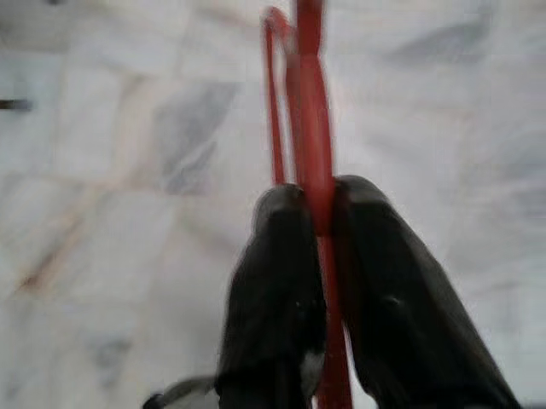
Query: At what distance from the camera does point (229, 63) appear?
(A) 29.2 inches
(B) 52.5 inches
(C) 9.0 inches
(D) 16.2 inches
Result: (A) 29.2 inches
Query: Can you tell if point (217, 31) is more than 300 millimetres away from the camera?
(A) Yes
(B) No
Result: (A) Yes
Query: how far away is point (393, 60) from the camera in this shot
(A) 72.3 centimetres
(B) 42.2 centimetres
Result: (A) 72.3 centimetres
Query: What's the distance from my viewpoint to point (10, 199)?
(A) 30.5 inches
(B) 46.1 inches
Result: (A) 30.5 inches
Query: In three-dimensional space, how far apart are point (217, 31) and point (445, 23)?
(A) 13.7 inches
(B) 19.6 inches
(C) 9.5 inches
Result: (B) 19.6 inches
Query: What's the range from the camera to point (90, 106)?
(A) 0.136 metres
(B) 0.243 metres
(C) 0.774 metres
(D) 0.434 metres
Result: (C) 0.774 metres
